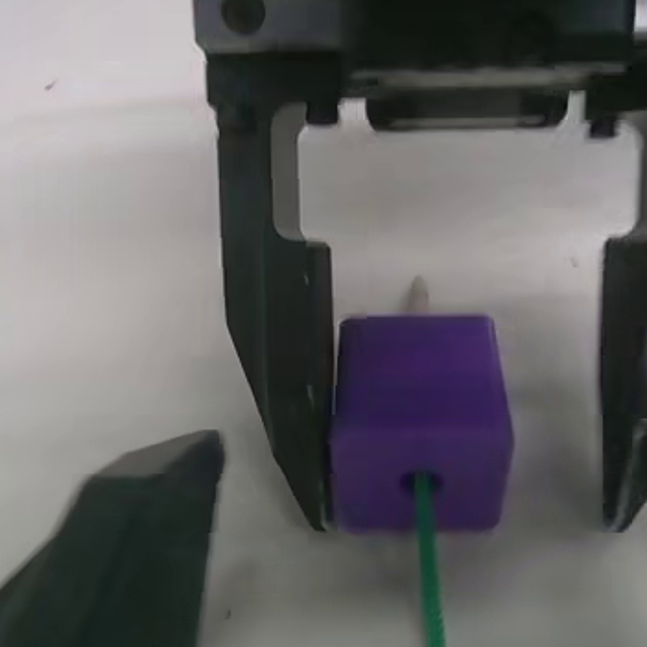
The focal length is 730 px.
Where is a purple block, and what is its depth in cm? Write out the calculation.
Location: (423, 404)
Endpoints: (334, 423), (509, 423)
Size in the image = 509 - 334 = 175 px
True size: about 2.7 cm
Distance = focal length * true size / size in the image = 730 * 2.7 / 175 = 11.3 cm
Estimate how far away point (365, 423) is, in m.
0.11
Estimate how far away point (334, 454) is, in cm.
11.6
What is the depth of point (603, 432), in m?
0.12
